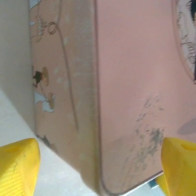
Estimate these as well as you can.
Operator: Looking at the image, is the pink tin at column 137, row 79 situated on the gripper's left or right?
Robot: Right
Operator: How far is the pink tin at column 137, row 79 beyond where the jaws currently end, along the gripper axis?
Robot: Around 2.7 centimeters
